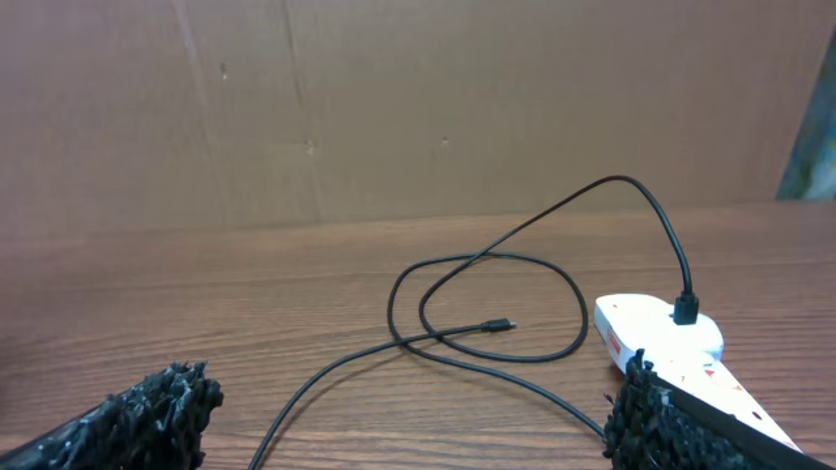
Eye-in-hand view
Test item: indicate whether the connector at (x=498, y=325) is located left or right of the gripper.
For alignment with the connector at (x=498, y=325), the direction of travel is right.
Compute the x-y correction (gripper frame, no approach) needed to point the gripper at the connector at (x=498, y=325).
The sideways and vertical offset from the gripper's axis to the connector at (x=498, y=325) is 3.0 inches to the right and 6.6 inches down.
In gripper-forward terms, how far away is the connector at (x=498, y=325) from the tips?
The forward offset of the connector at (x=498, y=325) from the gripper's fingertips along the gripper's axis is 9.8 inches.
